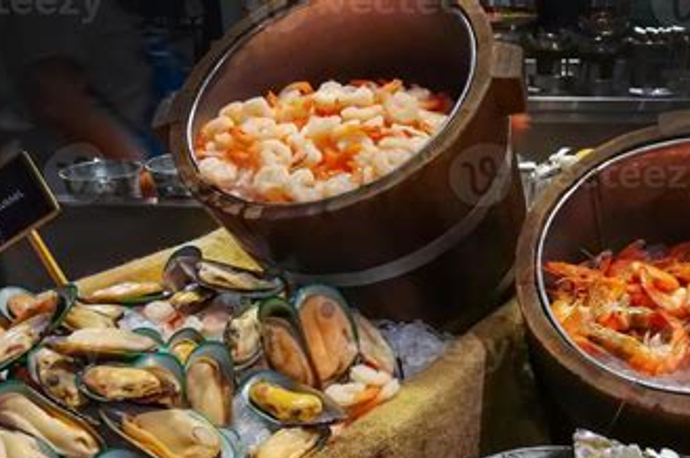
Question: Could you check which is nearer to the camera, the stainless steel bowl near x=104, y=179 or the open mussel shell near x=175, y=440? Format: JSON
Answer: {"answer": "open mussel shell"}

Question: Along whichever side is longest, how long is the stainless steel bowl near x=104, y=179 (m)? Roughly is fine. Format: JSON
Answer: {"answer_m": 0.1}

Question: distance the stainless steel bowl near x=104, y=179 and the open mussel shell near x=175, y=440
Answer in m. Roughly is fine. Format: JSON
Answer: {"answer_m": 0.9}

